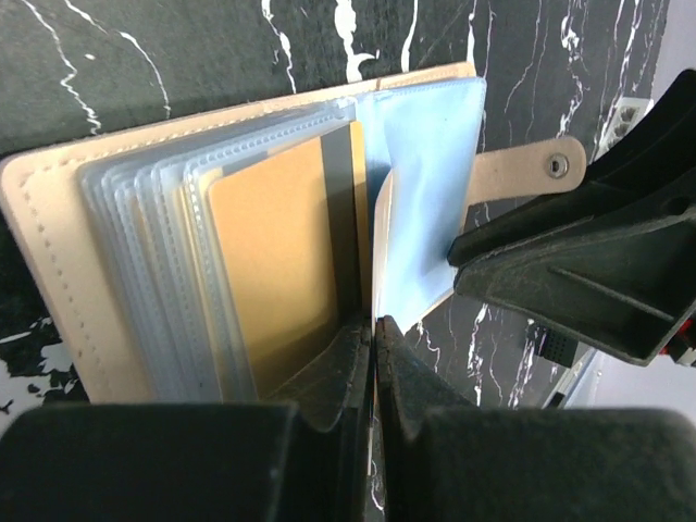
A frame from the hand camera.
In camera coordinates, the spot at pixel 198,75 has a depth of 0.106m.
The spot at pixel 127,334 appears at a camera distance of 0.102m.
The spot at pixel 251,327 sits 0.109m from the camera.
